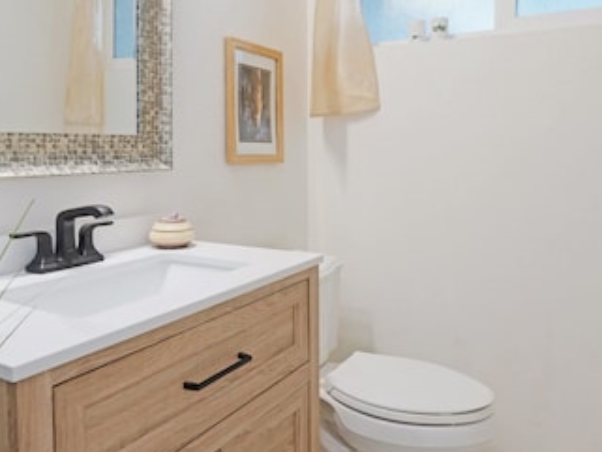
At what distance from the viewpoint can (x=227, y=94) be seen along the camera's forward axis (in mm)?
1748

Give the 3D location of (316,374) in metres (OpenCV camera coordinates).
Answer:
(0.03, 0.35, 1.34)

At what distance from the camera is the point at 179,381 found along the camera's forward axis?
0.92 metres

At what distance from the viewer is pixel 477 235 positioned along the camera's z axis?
1.98 m

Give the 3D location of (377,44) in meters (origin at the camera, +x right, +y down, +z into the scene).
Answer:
(0.30, -0.72, 2.10)

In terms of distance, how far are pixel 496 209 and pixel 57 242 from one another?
1.44m

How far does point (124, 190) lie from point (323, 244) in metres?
1.05

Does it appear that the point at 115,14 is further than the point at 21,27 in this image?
Yes

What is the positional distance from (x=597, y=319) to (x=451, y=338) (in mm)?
489

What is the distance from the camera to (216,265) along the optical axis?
130 cm

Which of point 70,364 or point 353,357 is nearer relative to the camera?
point 70,364

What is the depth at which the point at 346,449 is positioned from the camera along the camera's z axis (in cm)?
187

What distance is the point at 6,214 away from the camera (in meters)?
1.14

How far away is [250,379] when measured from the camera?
1.10 m

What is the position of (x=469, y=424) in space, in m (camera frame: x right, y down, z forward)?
(0.46, 0.53, 1.55)

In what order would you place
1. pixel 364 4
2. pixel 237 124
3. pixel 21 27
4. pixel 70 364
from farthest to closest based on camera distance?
1. pixel 364 4
2. pixel 237 124
3. pixel 21 27
4. pixel 70 364

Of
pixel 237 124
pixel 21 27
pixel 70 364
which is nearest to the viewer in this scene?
pixel 70 364

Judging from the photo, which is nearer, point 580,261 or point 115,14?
point 115,14

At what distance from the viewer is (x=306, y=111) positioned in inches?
88.0

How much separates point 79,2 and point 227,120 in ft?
2.02

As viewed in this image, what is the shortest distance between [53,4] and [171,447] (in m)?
0.98

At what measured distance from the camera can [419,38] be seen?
2.01 meters

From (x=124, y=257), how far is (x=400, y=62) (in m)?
1.29
